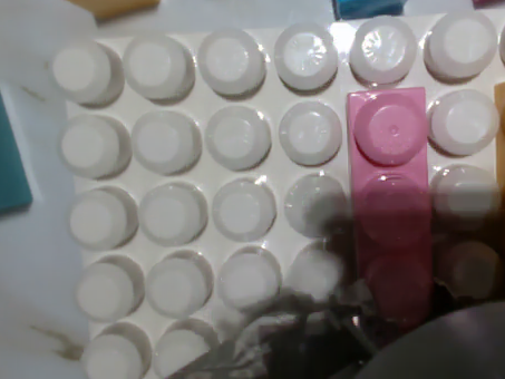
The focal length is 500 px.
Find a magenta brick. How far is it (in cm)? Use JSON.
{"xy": [385, 112], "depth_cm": 20.2}
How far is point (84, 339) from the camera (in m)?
0.271
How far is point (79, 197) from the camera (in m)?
0.223
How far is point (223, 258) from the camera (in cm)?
23.5
